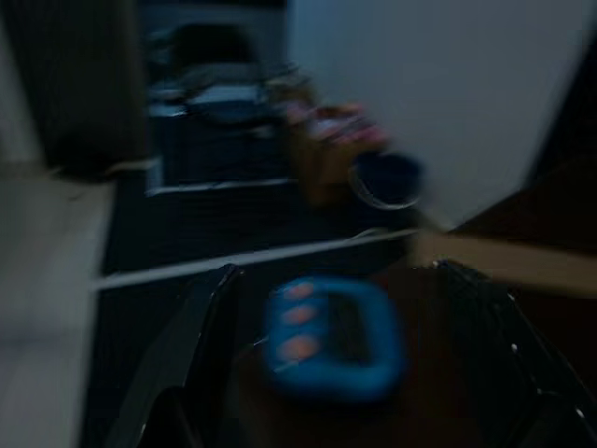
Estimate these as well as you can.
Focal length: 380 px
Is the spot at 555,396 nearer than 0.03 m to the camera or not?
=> No.
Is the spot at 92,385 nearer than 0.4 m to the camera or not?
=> No.
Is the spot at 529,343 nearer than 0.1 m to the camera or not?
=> Yes.
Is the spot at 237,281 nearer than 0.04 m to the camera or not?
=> No.
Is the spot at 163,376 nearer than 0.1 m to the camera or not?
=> Yes.
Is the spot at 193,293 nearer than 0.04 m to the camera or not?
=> No.
